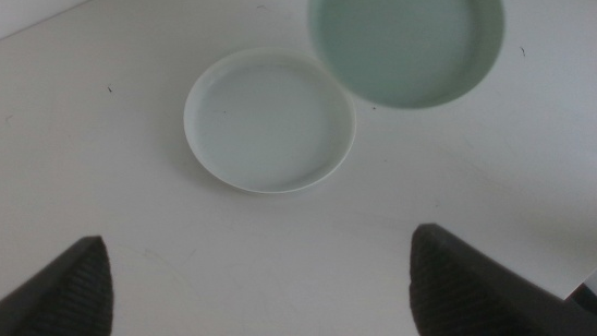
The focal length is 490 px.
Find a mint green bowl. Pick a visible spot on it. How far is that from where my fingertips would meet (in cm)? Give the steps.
Where the fingertips would meet: pixel (269, 260), depth ≈ 11.9 cm
Mint green bowl: pixel (406, 21), depth ≈ 46.6 cm
Forward = object depth - fingertip depth = 46.6 - 11.9 = 34.7 cm
Right of the fingertips ≈ 14.0 cm
Down from the fingertips ≈ -14.2 cm
Total distance = √(forward² + right² + down²) = √(34.7² + 14.0² + (-14.2)²) = 40.0 cm
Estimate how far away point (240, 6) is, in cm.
66.2
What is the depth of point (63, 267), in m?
0.10
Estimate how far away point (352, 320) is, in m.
0.45
